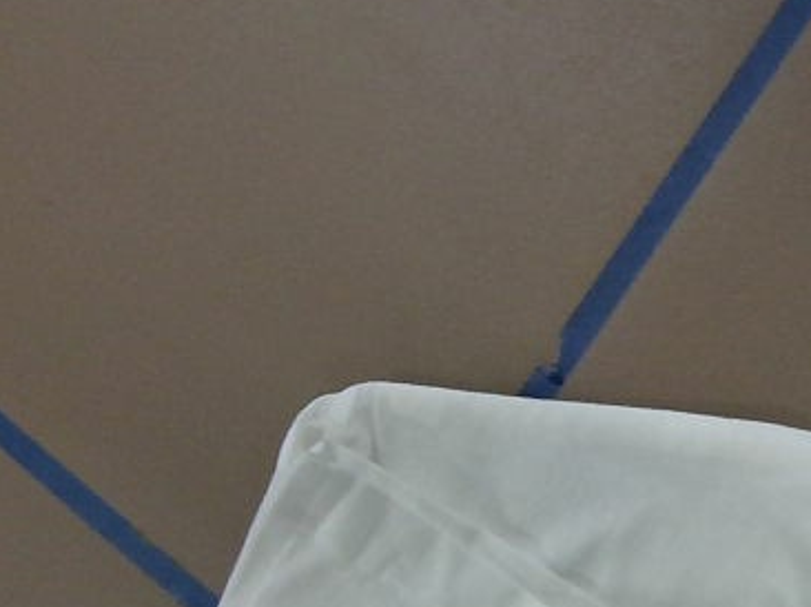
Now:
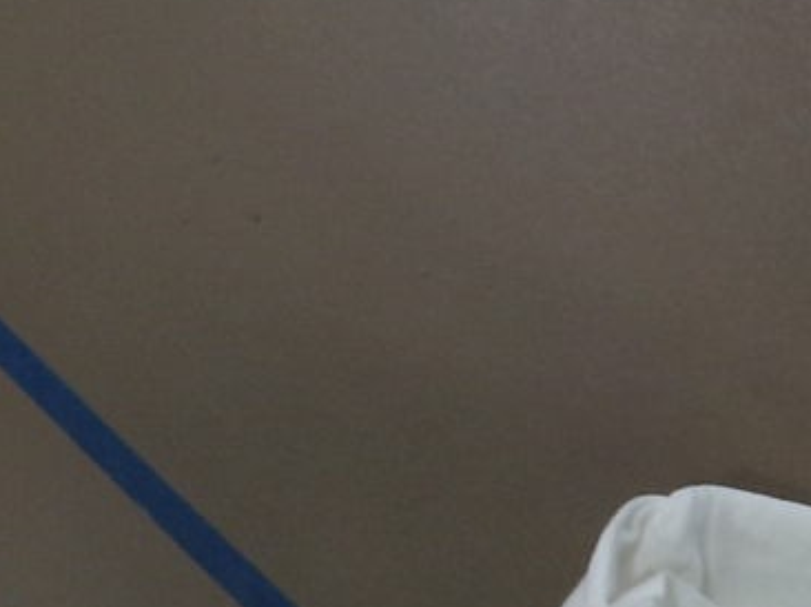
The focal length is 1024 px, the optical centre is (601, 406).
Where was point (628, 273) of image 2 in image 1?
[308, 222]
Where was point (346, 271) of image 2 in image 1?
[115, 234]
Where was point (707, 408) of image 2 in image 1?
[364, 316]
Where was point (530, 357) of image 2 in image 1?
[244, 288]
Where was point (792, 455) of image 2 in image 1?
[419, 344]
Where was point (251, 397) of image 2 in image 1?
[51, 333]
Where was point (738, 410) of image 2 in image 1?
[384, 316]
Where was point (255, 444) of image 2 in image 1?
[55, 367]
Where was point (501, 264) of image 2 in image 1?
[222, 222]
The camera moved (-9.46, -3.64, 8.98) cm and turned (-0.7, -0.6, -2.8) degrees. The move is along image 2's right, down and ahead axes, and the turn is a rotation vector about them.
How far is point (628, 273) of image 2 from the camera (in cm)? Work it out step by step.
Same point in image 1: (308, 222)
Lens distortion: small
Corrected for the turn = (308, 222) rotated by (0.7, 0.6, 2.8) degrees = (329, 196)
Shift in x = 329 - 628 = -299 px
Pixels from centre = 329 - 601 = -272 px
Depth = (focal length * move right - pixels from centre * move ahead) / shift = (1024 * (-9.46) - (-272) * 8.98) / (-299) = (-9687.04 - (-2442.56)) / (-299) = -7244.48 / (-299) = 24.2 cm
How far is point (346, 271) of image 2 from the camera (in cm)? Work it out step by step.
Same point in image 1: (115, 234)
Lens distortion: small
Corrected for the turn = (115, 234) rotated by (0.7, 0.6, 2.8) degrees = (136, 199)
Shift in x = 136 - 346 = -210 px
Pixels from centre = 136 - 601 = -465 px
Depth = (focal length * move right - pixels from centre * move ahead) / shift = (1024 * (-9.46) - (-465) * 8.98) / (-210) = (-9687.04 - (-4175.7)) / (-210) = -5511.34 / (-210) = 26.2 cm
